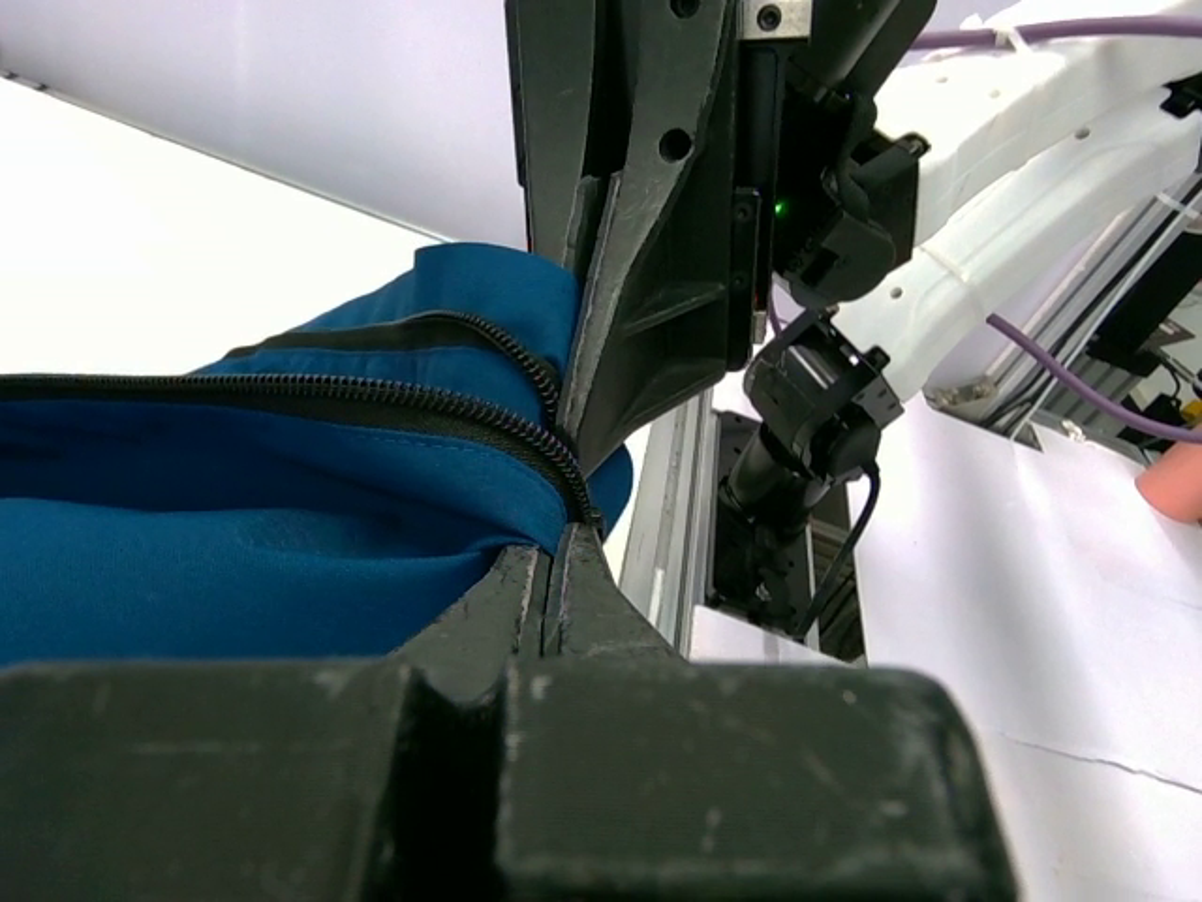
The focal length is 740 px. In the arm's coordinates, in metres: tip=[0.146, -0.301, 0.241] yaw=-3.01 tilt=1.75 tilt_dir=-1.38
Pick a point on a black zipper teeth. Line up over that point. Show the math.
Black zipper teeth: pixel (470, 404)
Going straight down, the gripper lands at: (560, 541)
Offset right in the picture ≈ -0.024 m
Offset up in the picture ≈ 0.009 m
Picture right, in the arm's axes = (cos(yaw), sin(yaw)) = (cos(-3.01), sin(-3.01)) = (-0.991, -0.131)
Picture up, in the arm's axes = (-sin(yaw), cos(yaw)) = (0.131, -0.991)
Move = offset right × picture right + offset up × picture up = -0.024 × (-0.991, -0.131) + 0.009 × (0.131, -0.991) = (0.025, -0.006) m
Goal = tip + move = (0.146, -0.301) + (0.025, -0.006) = (0.171, -0.307) m
Distance to move = √(0.025² + (-0.006)²) = 0.026 m
Lined up before moving (within 0.02 m)? 0.026 ≥ 0.02, so no
